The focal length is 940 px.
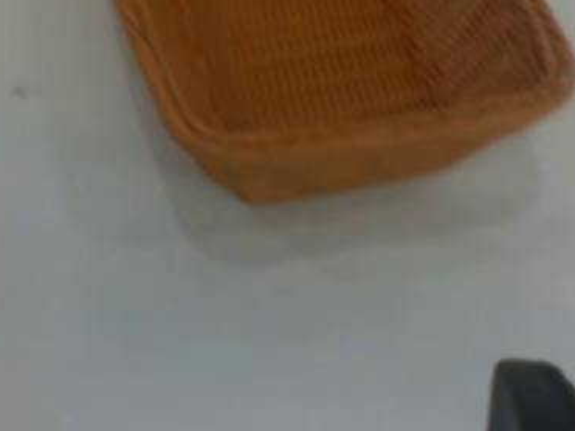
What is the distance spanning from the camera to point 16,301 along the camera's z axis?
1.541 ft

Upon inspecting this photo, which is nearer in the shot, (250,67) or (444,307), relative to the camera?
(444,307)

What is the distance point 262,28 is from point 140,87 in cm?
8.2

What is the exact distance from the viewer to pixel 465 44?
51.1cm

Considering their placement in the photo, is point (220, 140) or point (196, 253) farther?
point (196, 253)

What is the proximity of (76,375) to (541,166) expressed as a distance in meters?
0.275

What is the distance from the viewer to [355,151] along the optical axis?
42.0cm

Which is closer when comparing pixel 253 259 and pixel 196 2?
pixel 253 259

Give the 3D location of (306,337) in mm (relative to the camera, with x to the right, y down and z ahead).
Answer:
(9, 60, 469)

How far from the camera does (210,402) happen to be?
44.9 centimetres

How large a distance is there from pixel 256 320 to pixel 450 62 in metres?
0.182

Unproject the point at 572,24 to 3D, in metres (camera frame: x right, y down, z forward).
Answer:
(0.175, -0.118, 0.590)

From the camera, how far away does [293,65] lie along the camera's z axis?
1.793 ft

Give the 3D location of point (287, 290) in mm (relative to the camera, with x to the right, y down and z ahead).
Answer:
(0, 38, 482)

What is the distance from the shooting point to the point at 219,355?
0.461 metres

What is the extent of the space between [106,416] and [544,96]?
25.0 centimetres

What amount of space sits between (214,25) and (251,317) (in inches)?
7.40

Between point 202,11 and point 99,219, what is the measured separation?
150 millimetres

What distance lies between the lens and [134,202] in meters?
0.503

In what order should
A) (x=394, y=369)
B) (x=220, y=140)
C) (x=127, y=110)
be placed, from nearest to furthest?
1. (x=220, y=140)
2. (x=394, y=369)
3. (x=127, y=110)

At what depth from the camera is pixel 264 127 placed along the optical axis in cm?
52.0

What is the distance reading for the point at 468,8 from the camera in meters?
0.505

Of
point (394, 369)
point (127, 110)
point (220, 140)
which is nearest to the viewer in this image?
point (220, 140)
